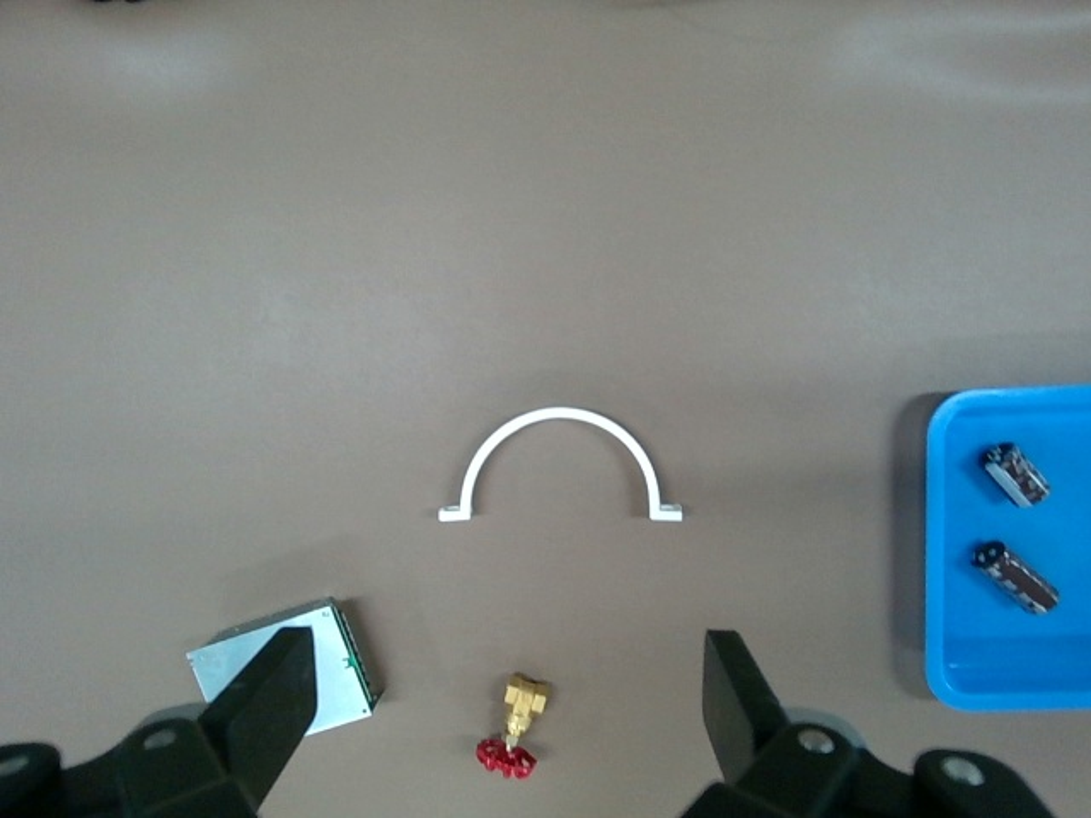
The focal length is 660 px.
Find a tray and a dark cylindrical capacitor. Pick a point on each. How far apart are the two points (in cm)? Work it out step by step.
Tray: at (994, 656), depth ≈ 55.8 cm
Dark cylindrical capacitor: at (994, 558), depth ≈ 52.8 cm
Offset in the image plane ≈ 9.3 cm
Depth offset = 55.8 − 52.8 = 3.0 cm
Distance = √(offset in the image plane² + depth offset²) = √(9.3² + 3.0²) = 9.8 cm
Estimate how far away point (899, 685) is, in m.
0.567
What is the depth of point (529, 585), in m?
0.567
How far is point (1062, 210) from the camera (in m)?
0.529
